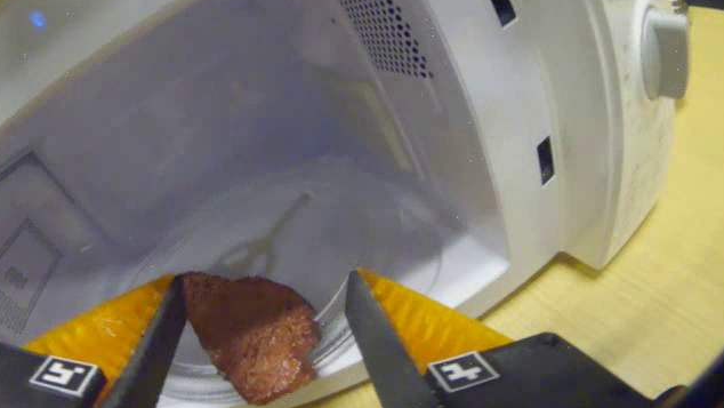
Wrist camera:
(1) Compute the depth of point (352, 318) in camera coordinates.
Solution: about 15.1 centimetres
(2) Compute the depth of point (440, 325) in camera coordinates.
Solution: about 11.4 centimetres
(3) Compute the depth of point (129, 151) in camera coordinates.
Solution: about 31.3 centimetres
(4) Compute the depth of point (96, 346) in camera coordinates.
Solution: about 7.9 centimetres
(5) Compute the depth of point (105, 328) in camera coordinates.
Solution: about 8.9 centimetres
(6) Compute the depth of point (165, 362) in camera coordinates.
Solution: about 10.4 centimetres
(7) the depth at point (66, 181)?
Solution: about 29.0 centimetres
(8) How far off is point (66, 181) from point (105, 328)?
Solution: about 31.2 centimetres
